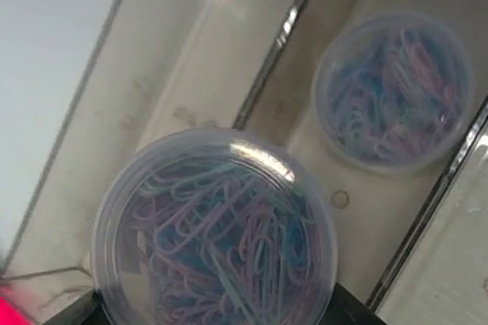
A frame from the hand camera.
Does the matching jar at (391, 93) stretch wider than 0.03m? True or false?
true
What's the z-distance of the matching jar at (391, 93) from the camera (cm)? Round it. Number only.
25
